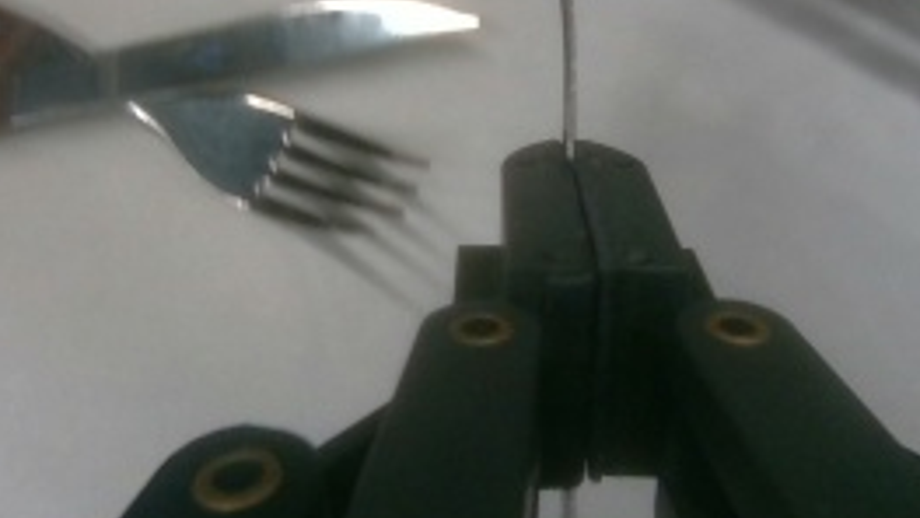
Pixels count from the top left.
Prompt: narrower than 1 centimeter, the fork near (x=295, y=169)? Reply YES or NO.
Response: NO

